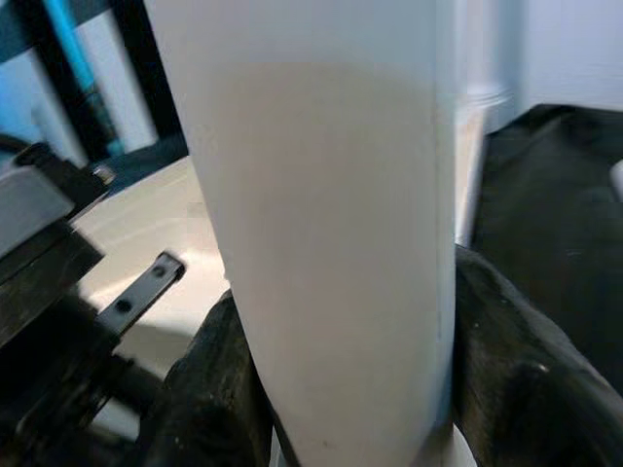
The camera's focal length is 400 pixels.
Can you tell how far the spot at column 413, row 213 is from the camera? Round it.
Maybe 2 inches.

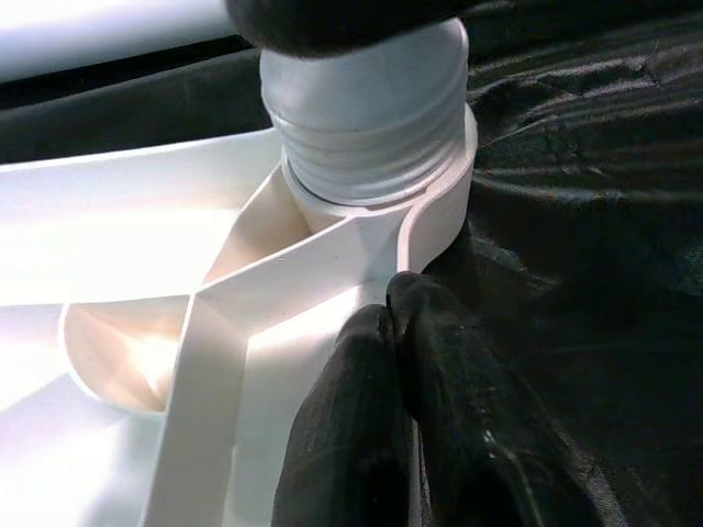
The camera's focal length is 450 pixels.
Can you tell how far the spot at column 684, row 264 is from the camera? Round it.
Maybe 5 inches.

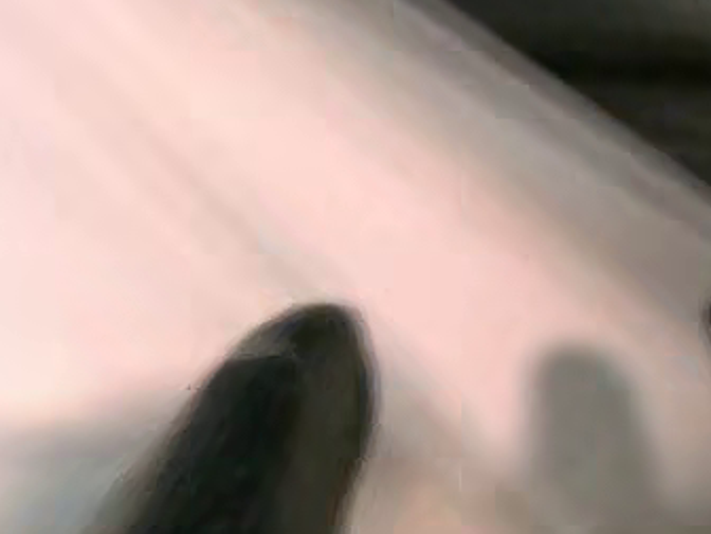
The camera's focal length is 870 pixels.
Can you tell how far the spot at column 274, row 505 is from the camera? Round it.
Maybe 3 inches.

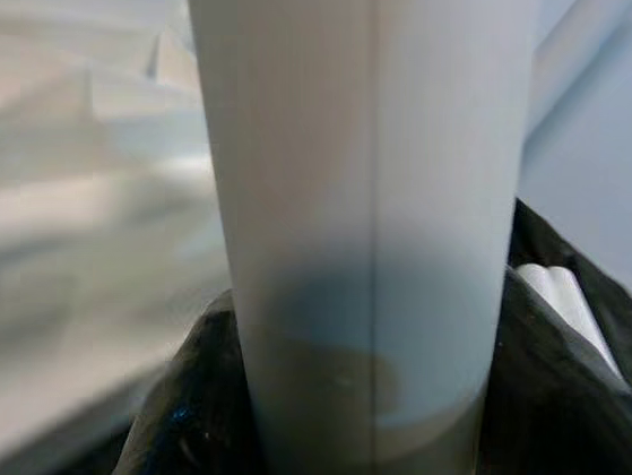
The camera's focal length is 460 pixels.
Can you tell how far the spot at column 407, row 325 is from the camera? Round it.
Maybe 2 inches.

